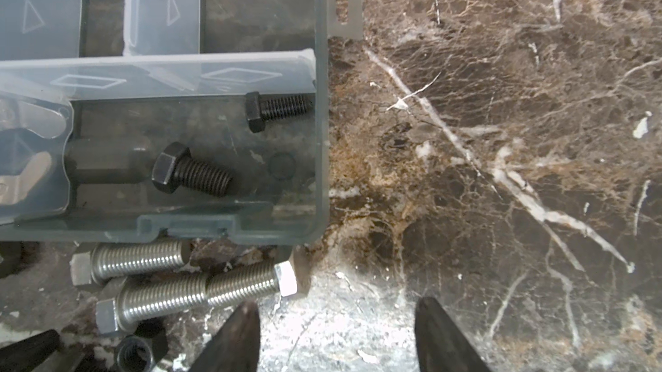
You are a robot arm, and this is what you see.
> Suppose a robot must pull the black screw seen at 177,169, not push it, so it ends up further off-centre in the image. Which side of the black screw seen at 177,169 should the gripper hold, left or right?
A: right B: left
B
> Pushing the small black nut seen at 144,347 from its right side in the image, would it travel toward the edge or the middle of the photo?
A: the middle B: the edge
B
